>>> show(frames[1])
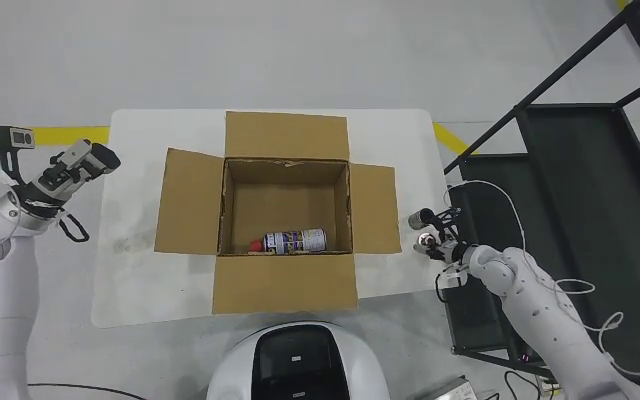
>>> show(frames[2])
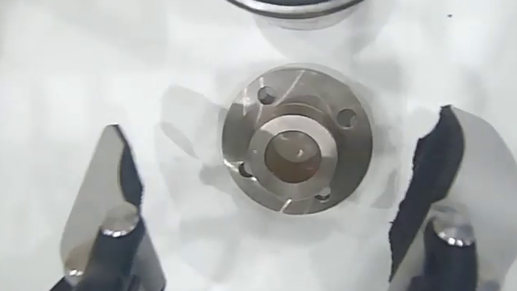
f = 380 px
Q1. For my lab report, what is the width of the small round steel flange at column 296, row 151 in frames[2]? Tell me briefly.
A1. Around 2.2 in, I'd say.

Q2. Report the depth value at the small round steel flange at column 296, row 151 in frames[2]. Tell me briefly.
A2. I'd estimate 5.4 in.

